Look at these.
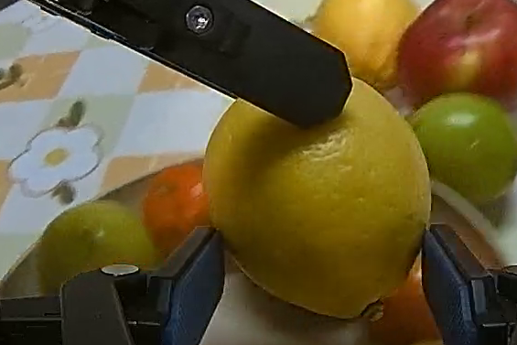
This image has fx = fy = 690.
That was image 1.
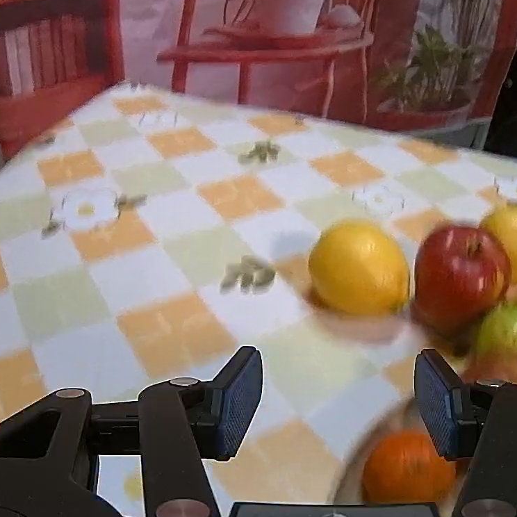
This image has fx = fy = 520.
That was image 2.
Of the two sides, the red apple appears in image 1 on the right.
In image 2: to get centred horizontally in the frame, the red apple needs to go left.
